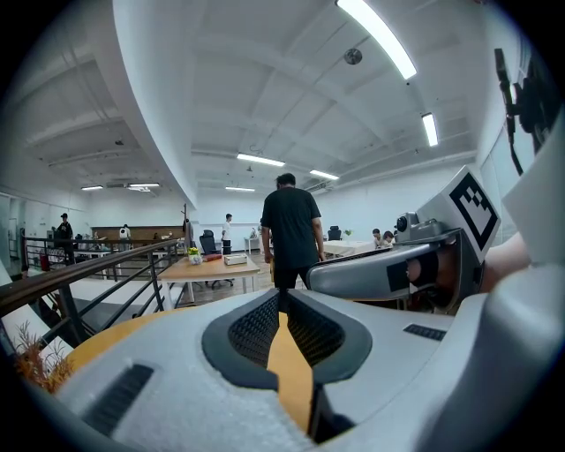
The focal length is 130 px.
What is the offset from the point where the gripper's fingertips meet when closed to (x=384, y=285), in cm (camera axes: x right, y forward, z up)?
(5.0, -4.8, 1.8)

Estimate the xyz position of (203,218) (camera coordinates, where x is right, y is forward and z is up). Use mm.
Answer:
(-3670, 5614, 301)

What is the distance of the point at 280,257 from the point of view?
3.872 ft

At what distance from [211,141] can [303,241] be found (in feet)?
12.141

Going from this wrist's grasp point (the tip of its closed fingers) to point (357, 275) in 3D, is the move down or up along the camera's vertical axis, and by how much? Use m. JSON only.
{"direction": "up", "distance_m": 0.023}

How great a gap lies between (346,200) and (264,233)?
5.043 m

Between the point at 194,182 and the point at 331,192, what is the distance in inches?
230.28

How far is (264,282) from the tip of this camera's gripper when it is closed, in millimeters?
2941

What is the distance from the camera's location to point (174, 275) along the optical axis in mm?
965

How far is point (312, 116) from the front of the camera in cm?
255.8

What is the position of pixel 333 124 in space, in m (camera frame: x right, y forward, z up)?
(1.267, 2.774, 2.556)

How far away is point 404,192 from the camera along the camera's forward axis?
3403 millimetres

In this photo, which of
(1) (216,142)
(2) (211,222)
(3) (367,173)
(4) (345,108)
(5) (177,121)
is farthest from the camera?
(2) (211,222)

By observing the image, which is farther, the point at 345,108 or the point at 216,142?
the point at 216,142

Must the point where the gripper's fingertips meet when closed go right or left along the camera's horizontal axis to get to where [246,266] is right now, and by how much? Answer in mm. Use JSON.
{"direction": "left", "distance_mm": 415}

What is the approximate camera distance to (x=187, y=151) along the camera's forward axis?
8.812 ft

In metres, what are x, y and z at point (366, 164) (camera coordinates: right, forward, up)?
(2.865, 3.896, 2.071)

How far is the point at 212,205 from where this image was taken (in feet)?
19.002

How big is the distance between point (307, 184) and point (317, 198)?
0.913 m

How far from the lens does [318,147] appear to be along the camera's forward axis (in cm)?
374.3

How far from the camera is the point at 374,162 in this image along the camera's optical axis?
3.652m

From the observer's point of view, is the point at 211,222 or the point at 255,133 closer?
the point at 255,133

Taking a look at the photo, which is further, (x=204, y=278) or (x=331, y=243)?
(x=331, y=243)

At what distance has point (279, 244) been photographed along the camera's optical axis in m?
1.190

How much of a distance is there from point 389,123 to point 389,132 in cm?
44.2

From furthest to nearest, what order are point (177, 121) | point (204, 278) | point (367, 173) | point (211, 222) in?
1. point (211, 222)
2. point (367, 173)
3. point (177, 121)
4. point (204, 278)

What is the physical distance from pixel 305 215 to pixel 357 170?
4.612 meters
